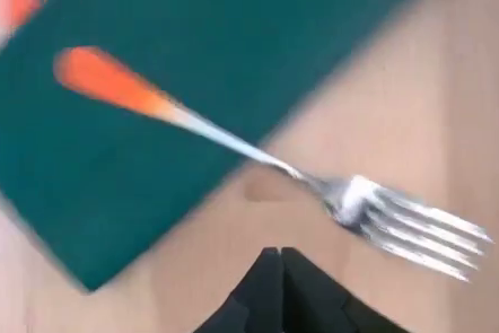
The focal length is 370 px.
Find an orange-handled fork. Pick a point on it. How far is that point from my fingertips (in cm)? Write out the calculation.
Where the fingertips would meet: at (276, 265), depth ≈ 10.9 cm
Orange-handled fork: at (218, 132), depth ≈ 15.9 cm
Ahead = object depth - fingertip depth = 15.9 - 10.9 = 5.0 cm
Right of the fingertips ≈ -2.0 cm
Down from the fingertips ≈ -4.9 cm
Distance = sqrt(ahead^2 + right^2 + down^2) = sqrt(5.0^2 + (-2.0)^2 + (-4.9)^2) = 7.3 cm
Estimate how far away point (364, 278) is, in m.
0.153
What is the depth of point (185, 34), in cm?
16.3
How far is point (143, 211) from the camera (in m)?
0.164
